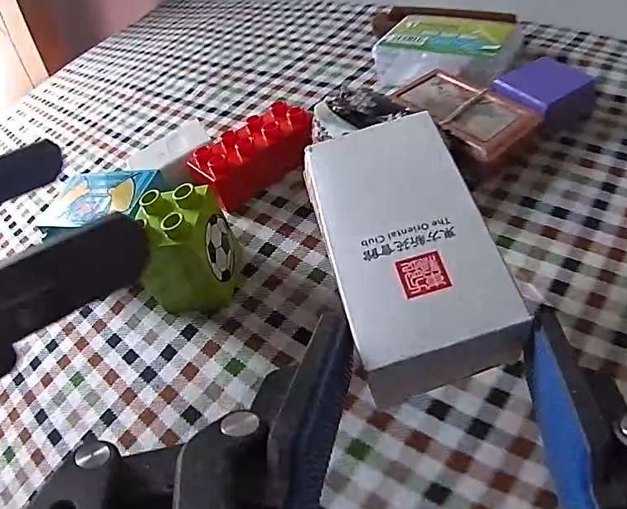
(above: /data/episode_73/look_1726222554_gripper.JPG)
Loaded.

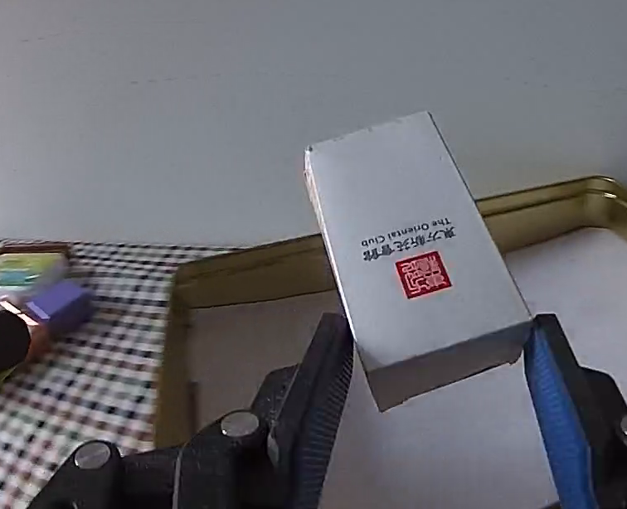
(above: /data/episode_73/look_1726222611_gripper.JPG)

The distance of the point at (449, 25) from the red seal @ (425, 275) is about 25.3cm.
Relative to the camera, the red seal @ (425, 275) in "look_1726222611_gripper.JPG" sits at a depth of 11.5cm.
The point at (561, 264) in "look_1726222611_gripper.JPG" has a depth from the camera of 32.8cm.
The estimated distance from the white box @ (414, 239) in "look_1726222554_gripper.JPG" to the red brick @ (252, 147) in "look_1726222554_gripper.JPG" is 14.9cm.
